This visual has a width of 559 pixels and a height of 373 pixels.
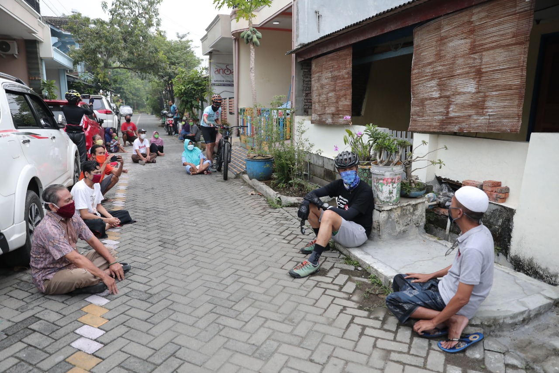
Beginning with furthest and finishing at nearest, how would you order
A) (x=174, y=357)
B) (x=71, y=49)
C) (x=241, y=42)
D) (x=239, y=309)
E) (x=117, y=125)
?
(x=71, y=49), (x=117, y=125), (x=241, y=42), (x=239, y=309), (x=174, y=357)

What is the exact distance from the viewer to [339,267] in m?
4.24

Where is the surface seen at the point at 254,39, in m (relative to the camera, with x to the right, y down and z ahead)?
(-0.65, -3.81, 9.50)

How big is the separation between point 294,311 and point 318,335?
405mm

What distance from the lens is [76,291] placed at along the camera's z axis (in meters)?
3.57

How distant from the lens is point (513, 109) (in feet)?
12.6

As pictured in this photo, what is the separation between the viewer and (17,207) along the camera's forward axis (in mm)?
3670

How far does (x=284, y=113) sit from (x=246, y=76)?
215 inches

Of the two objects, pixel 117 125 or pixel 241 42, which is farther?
pixel 117 125

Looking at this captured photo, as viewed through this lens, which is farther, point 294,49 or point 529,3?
point 294,49

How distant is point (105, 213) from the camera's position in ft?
17.6

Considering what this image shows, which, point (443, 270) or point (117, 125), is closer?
point (443, 270)

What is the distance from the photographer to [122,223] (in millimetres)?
5691

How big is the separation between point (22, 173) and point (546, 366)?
198 inches

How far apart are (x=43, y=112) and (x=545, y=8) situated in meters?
7.26

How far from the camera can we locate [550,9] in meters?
4.84

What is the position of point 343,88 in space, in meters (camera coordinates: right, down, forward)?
(1.21, -1.83, 6.85)

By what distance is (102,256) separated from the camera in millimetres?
3854

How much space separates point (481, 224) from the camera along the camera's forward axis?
2.75m

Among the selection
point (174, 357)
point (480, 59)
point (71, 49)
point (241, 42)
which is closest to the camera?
point (174, 357)

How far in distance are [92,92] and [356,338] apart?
23.6 meters

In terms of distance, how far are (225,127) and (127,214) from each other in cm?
409

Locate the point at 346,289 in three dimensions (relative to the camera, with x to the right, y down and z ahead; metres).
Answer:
(0.69, 1.05, 3.75)
